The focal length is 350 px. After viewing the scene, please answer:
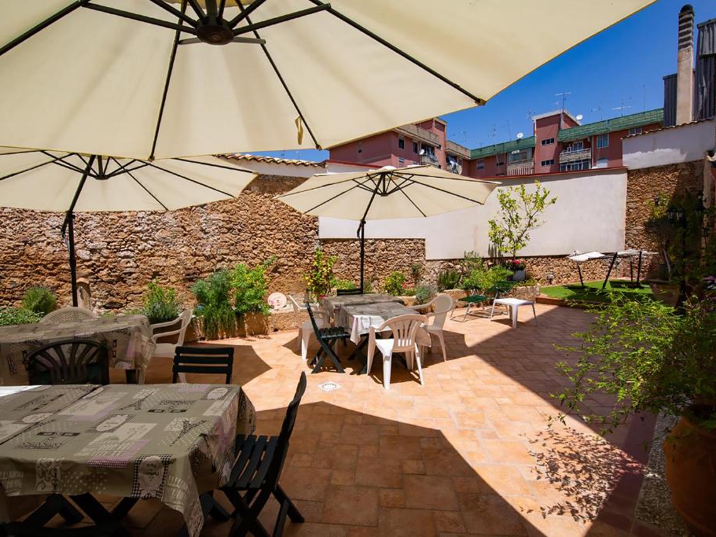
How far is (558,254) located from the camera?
11754mm

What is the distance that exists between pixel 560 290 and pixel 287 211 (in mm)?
8262

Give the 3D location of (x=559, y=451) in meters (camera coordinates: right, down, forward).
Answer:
(1.56, 1.43, 2.76)

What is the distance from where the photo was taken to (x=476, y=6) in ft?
4.29

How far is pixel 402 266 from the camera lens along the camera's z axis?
31.7 ft

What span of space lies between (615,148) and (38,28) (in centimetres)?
3152

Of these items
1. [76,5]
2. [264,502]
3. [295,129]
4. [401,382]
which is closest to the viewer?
[76,5]

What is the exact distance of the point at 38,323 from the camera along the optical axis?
12.1ft

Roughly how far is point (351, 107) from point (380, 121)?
0.57 feet

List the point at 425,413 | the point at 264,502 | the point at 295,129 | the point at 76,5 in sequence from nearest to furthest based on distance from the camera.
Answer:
the point at 76,5, the point at 264,502, the point at 295,129, the point at 425,413

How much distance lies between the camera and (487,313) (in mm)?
8131

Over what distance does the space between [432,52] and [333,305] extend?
13.1 feet

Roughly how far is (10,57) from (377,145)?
2124 centimetres

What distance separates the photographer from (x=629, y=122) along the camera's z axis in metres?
24.5

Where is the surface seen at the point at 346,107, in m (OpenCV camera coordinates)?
(-0.06, -0.87, 1.89)

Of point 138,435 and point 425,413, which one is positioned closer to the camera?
point 138,435

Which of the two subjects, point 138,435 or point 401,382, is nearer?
point 138,435

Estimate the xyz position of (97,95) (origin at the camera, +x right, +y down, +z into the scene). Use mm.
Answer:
(-1314, -869, 1724)

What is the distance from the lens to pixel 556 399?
3683mm

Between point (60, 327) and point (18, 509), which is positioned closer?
point (18, 509)

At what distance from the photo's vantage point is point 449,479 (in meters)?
2.42

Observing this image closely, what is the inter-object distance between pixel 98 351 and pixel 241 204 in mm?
5159

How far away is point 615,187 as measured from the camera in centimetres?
1180
